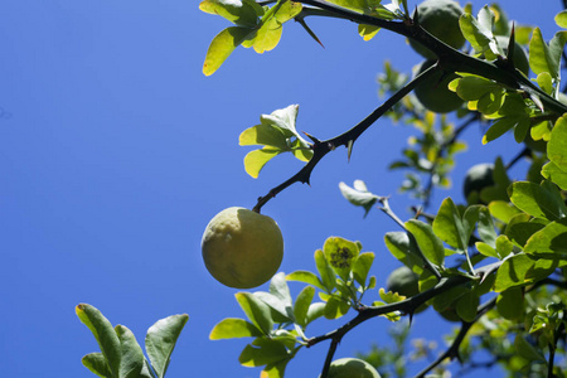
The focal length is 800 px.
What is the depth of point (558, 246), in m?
0.34
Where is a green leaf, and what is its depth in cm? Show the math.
Pixel: (234, 329)
Edge pixels: (211, 332), (258, 329)
Span in pixels = √((258 − 211)² + (332 − 329)²) = 47 px
Physical span ≈ 2.6 cm
Depth = focal length × physical span / span in pixels = 800 × 2.6 / 47 = 44.3 cm
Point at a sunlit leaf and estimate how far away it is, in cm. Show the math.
Pixel: (224, 47)
Edge pixels: (203, 72), (245, 27)
Span in pixels = √((245 − 203)² + (72 − 27)²) = 62 px
Physical span ≈ 3.0 cm
Depth = focal length × physical span / span in pixels = 800 × 3.0 / 62 = 38.7 cm
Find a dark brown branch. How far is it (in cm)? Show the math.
Pixel: (343, 139)
Edge pixels: (253, 208), (436, 66)
Span in pixels = √((436 − 253)² + (208 − 66)²) = 232 px
Physical span ≈ 12.0 cm
Depth = focal length × physical span / span in pixels = 800 × 12.0 / 232 = 41.4 cm
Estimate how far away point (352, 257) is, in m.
0.44
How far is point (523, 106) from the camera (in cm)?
41.2
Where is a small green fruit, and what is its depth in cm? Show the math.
Pixel: (436, 91)
Edge pixels: (420, 64), (451, 111)
Span in pixels = √((451 − 420)² + (111 − 64)²) = 56 px
Physical span ≈ 3.8 cm
Depth = focal length × physical span / span in pixels = 800 × 3.8 / 56 = 54.3 cm
